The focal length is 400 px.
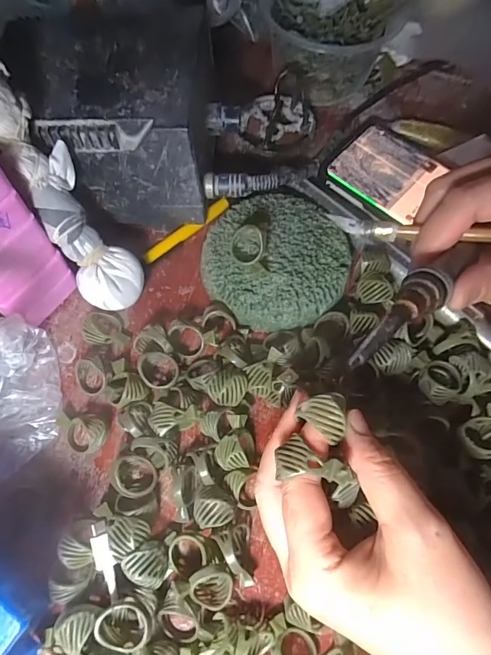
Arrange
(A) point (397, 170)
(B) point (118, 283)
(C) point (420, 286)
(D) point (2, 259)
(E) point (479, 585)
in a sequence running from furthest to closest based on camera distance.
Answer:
(A) point (397, 170)
(B) point (118, 283)
(D) point (2, 259)
(C) point (420, 286)
(E) point (479, 585)

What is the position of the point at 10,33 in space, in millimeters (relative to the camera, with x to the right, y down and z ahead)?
(-160, -196, 294)

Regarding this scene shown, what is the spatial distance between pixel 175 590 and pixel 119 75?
305 millimetres

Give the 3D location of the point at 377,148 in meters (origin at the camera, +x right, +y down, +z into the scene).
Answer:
(0.108, -0.145, 0.363)

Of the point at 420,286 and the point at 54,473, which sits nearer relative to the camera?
the point at 420,286

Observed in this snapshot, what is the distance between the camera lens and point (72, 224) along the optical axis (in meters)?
0.259

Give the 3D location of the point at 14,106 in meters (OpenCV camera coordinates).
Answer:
(-0.125, -0.116, 0.228)

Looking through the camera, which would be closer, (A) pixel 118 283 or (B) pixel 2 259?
(B) pixel 2 259

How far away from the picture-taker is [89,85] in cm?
26.7

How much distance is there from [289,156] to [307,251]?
110 mm

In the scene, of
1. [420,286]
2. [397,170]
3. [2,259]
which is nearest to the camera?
[420,286]

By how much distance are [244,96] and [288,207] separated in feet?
0.534

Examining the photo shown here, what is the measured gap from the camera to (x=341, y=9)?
0.345 meters

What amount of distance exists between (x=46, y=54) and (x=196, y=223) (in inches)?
5.50

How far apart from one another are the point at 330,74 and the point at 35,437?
1.182ft

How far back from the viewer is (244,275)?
285 mm

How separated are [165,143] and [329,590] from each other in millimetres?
250

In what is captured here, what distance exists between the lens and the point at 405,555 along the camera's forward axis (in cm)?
15.2

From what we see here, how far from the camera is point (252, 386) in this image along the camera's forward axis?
25.1cm

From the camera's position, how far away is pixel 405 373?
27.5 cm

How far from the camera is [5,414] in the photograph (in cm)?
25.1

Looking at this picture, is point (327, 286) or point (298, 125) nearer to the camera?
point (327, 286)

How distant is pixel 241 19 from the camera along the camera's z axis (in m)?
0.381
